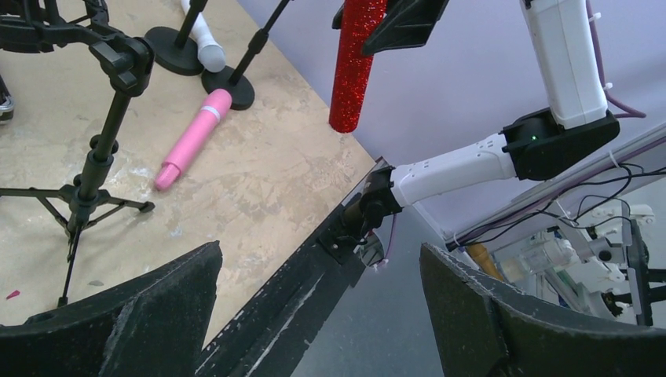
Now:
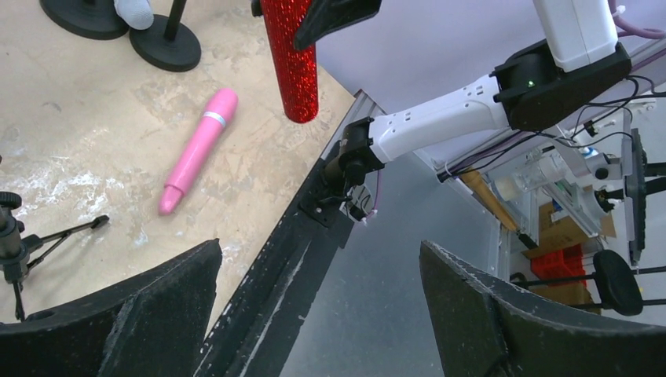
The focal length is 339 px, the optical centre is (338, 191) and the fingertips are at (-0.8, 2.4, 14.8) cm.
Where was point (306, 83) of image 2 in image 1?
[354, 93]
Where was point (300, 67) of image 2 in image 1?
[356, 74]
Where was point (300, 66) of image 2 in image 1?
[357, 73]
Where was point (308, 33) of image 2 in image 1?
[374, 42]
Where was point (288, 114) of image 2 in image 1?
[332, 124]
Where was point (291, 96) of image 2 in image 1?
[339, 100]
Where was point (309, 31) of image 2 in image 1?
[376, 41]
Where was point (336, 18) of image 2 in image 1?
[395, 40]
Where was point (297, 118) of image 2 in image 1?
[339, 127]
